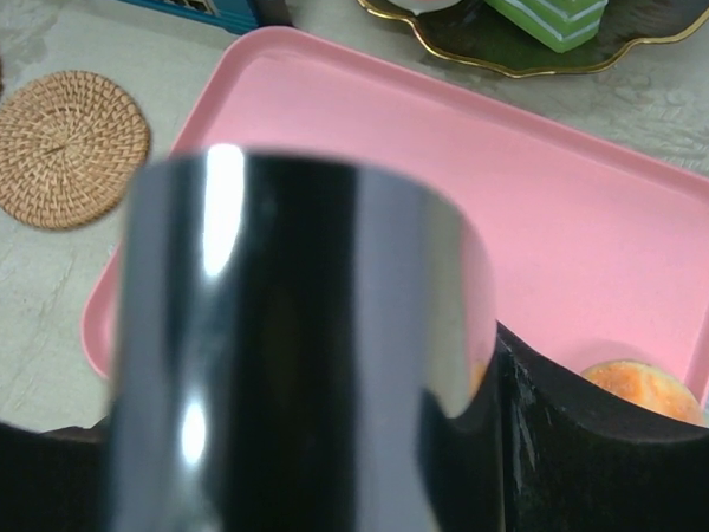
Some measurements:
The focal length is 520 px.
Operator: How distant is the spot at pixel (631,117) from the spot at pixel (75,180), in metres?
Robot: Around 0.32 m, point to point.
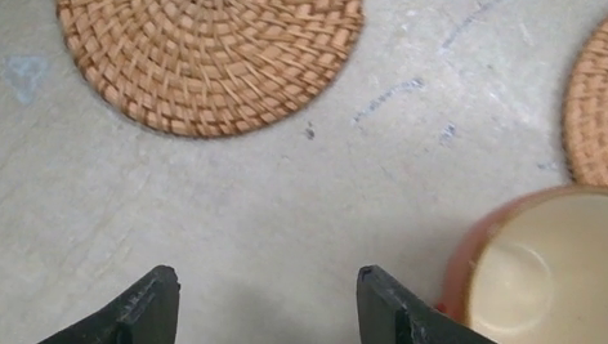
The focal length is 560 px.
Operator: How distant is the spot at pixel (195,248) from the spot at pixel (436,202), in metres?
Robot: Around 0.09 m, point to point.
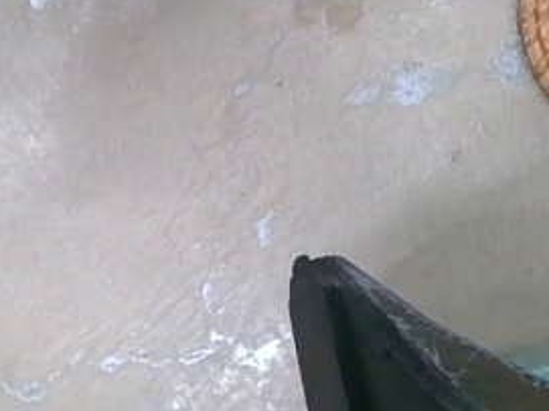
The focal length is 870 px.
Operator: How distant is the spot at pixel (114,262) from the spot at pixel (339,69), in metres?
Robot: Around 0.11 m, point to point.
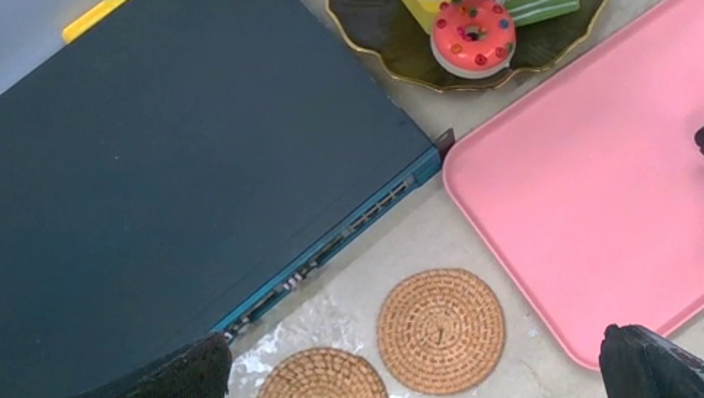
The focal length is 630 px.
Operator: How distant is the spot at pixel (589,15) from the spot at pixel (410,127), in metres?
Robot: Around 0.17 m, point to point.
